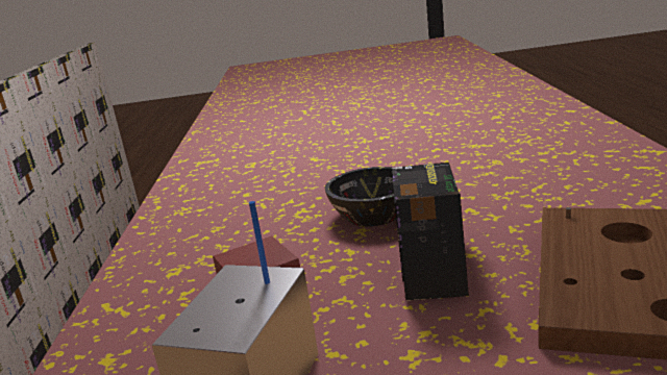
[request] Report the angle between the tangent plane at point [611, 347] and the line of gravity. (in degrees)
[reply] 0°
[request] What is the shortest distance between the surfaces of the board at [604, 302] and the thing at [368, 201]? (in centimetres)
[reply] 12.2 cm
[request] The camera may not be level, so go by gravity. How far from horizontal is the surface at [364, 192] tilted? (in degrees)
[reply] 58°
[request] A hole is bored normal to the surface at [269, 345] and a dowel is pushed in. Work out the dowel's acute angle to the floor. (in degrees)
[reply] 0°
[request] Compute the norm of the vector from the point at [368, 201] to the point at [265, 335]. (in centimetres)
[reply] 25.5 cm
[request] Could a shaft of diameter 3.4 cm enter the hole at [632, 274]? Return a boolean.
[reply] false
